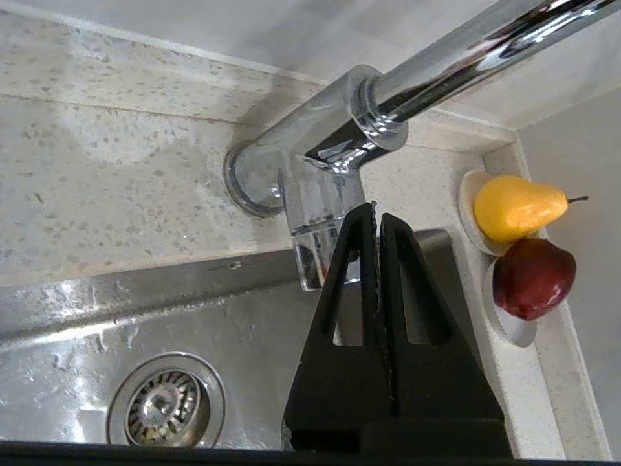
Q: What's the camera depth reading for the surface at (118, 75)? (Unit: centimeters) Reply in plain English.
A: 21.8 centimetres.
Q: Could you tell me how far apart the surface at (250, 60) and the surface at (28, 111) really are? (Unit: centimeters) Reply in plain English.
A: approx 11.7 centimetres
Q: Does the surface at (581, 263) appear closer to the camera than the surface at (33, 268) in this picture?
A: Nope.
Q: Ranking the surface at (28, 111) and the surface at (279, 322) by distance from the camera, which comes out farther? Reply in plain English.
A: The surface at (279, 322) is further away.
